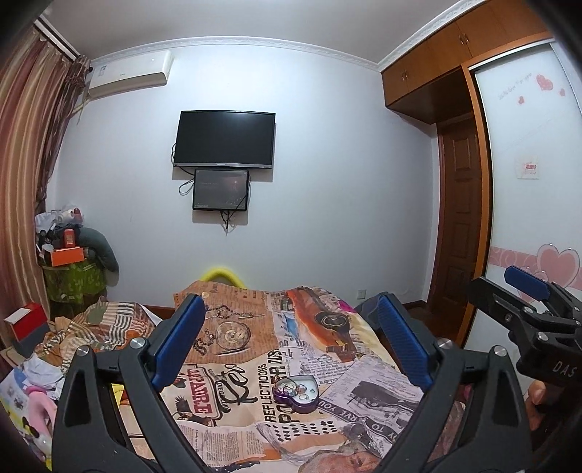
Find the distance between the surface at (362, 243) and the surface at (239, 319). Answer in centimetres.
136.6
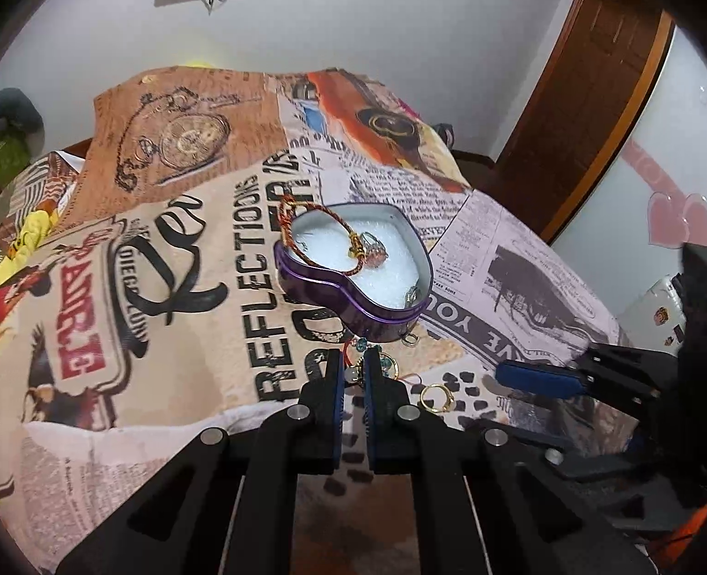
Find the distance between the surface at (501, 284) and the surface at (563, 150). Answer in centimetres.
186.1
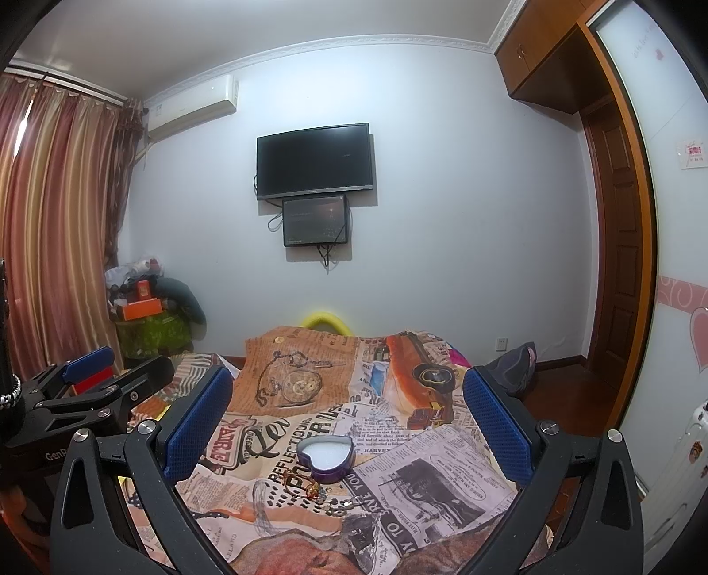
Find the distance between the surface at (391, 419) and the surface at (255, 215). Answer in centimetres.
154.6
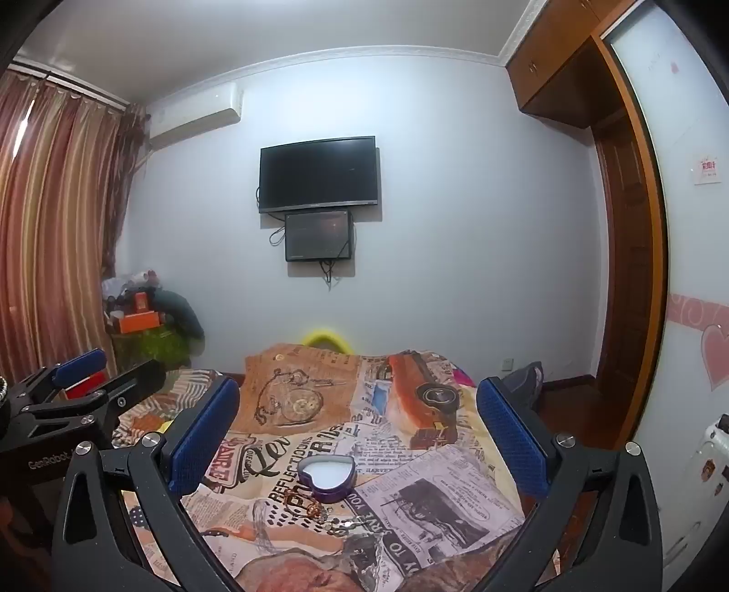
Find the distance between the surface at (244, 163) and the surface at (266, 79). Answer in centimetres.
73.2
